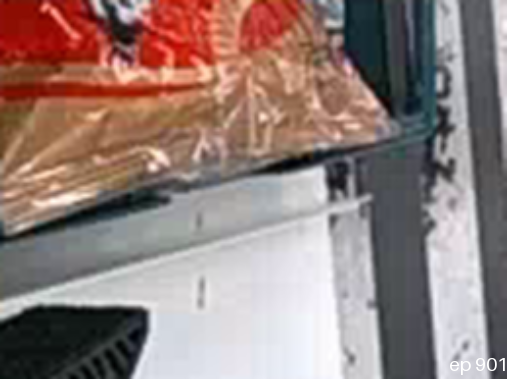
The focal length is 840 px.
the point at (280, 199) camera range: 56 cm
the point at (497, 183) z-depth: 294 cm
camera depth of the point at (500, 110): 302 cm
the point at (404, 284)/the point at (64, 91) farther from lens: The point at (404, 284)
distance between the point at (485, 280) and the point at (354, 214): 93 cm
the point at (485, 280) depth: 285 cm
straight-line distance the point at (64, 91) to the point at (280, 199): 38 cm
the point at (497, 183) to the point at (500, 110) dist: 29 cm
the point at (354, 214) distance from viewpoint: 213 cm
